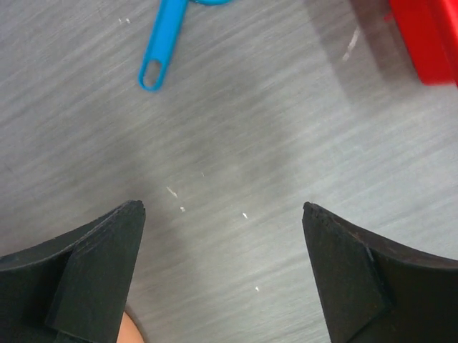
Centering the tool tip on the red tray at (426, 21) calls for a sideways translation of 4.8in right.
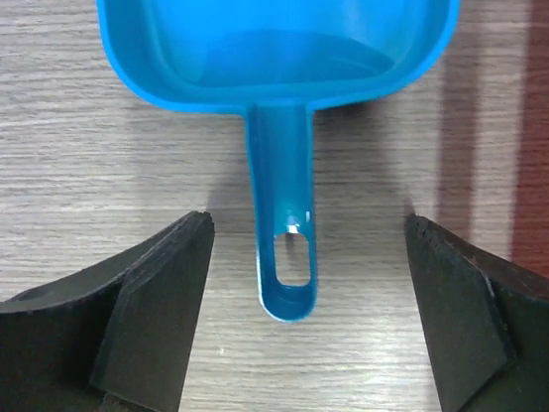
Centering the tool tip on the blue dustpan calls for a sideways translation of 0.5in left.
